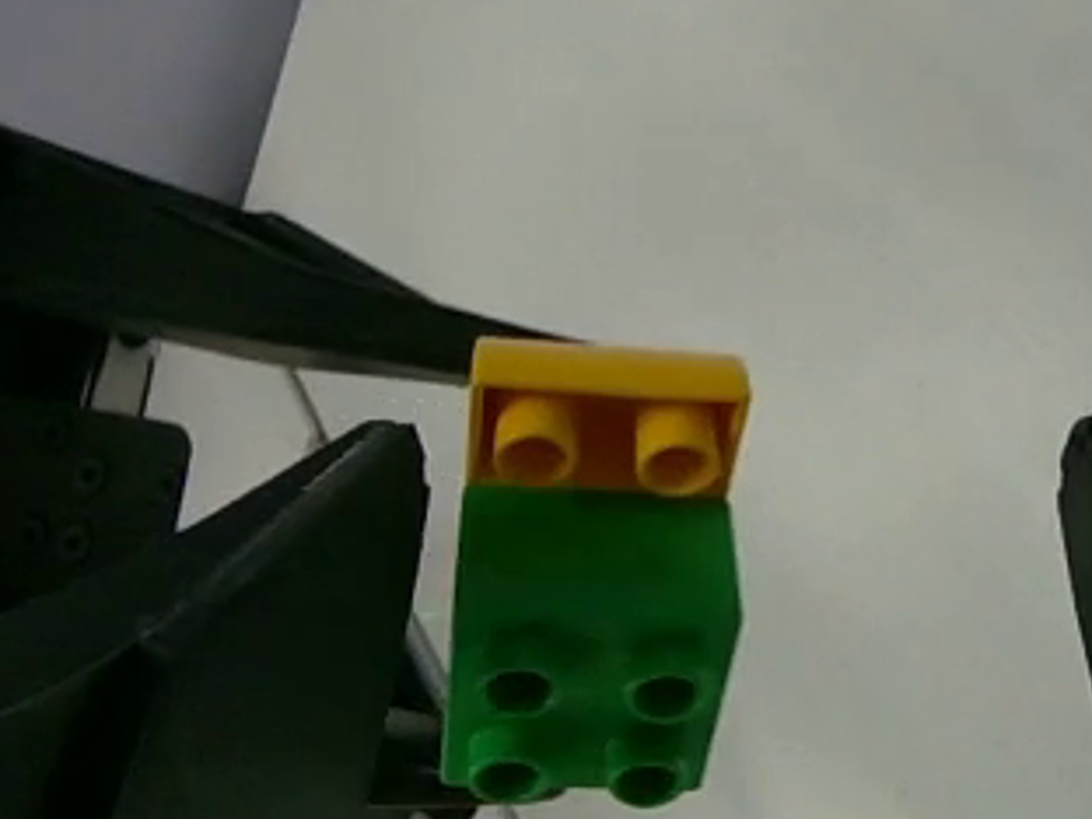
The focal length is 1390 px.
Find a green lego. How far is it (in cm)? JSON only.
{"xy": [596, 603], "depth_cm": 15.2}
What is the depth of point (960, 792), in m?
0.355
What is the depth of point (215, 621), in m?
0.093
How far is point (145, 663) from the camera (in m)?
0.084
